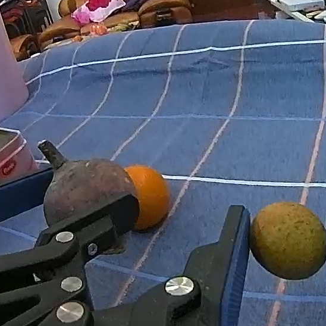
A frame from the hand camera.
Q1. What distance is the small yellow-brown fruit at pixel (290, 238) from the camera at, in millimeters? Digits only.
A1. 104

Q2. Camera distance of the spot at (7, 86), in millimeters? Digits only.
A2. 533

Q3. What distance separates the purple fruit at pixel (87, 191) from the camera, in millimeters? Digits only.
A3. 167

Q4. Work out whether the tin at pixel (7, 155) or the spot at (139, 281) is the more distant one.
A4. tin at pixel (7, 155)

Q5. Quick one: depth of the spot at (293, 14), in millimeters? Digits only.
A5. 1841

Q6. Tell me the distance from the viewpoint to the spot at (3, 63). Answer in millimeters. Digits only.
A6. 520

